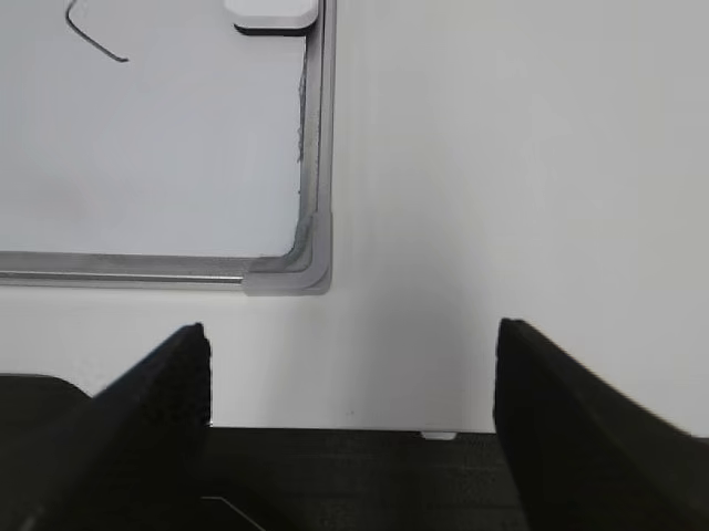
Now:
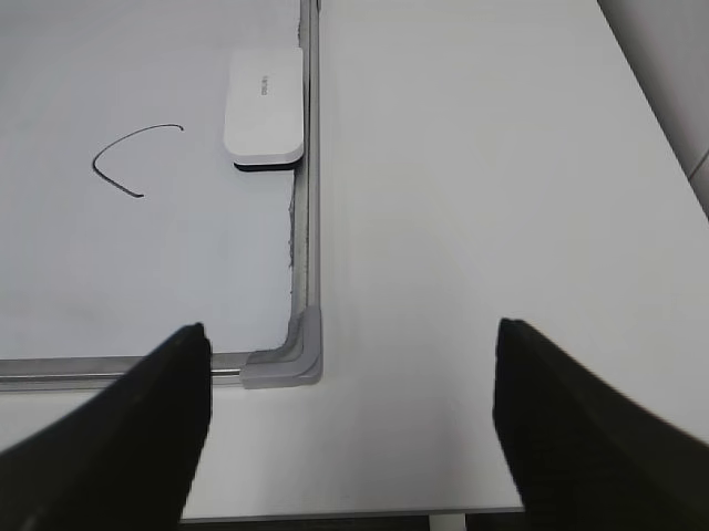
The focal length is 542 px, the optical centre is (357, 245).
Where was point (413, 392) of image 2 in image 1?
[428, 310]
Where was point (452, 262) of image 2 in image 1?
[482, 165]
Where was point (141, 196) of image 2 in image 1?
[125, 60]
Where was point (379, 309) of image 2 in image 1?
[396, 215]
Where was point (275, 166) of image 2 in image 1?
[283, 31]
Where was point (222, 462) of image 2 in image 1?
[223, 372]
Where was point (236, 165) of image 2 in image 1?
[238, 27]
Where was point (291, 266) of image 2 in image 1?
[300, 160]
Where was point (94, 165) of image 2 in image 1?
[68, 17]
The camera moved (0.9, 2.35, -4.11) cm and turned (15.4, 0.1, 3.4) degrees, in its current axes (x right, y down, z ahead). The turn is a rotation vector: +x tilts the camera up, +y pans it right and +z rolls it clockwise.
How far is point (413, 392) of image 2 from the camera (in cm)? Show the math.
Match in image 1: (428, 310)
Lens distortion: small
Corrected for the turn = (428, 310) rotated by (-15.4, -0.1, -3.4) degrees = (441, 462)
Shift in y = 462 − 392 = 70 px
Pixels from centre = 462 − 245 = 217 px
Depth = (focal length × move down − pixels from centre × move ahead) ÷ shift = (542 × 2.35 − 217 × (-4.11)) ÷ 70 = (1273.7 − (-891.87)) ÷ 70 = 2165.57 ÷ 70 = 30.9 cm
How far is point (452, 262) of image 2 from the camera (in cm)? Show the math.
Match in image 1: (482, 165)
Lens distortion: small
Corrected for the turn = (482, 165) rotated by (-15.4, -0.1, -3.4) degrees = (480, 304)
Shift in y = 304 − 262 = 42 px
Pixels from centre = 304 − 245 = 59 px
Depth = (focal length × move down − pixels from centre × move ahead) ÷ shift = (542 × 2.35 − 59 × (-4.11)) ÷ 42 = (1273.7 − (-242.49)) ÷ 42 = 1516.19 ÷ 42 = 36.1 cm
